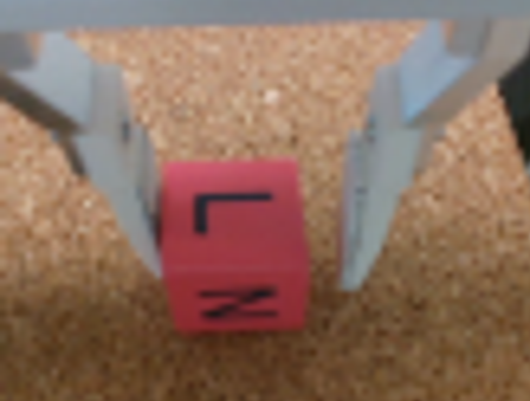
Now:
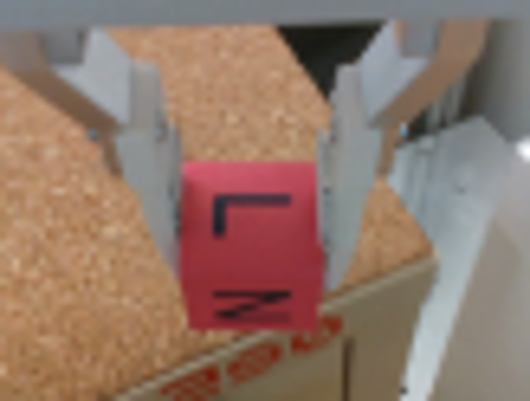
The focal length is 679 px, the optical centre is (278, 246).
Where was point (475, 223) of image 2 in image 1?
out of view
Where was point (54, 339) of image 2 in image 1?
[26, 328]
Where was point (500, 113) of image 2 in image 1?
out of view
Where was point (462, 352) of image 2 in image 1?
out of view
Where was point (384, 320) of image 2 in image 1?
out of view
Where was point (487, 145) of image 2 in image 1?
out of view
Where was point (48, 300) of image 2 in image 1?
[42, 273]
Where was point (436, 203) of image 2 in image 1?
out of view
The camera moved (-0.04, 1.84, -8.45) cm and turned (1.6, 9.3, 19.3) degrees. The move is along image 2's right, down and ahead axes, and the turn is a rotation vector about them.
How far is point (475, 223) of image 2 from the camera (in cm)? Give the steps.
In image 1: out of view, so can't triangulate
Depth ≈ 74.9 cm
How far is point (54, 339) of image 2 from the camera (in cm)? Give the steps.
In image 1: (26, 328)
Lens distortion: small
Without the rotation = (26, 328) rotated by (-1.6, -9.3, -19.3) degrees = (-59, 458)
Parallax in y = 458 − 339 = 119 px
Pixels from centre = 458 − 246 = 212 px
Depth = (focal length × move down − pixels from centre × move ahead) / parallax = (679 × 1.84 − 212 × (-8.45)) / 119 = (1249.36 − (-1791.4)) / 119 = 3040.76 / 119 = 25.6 cm
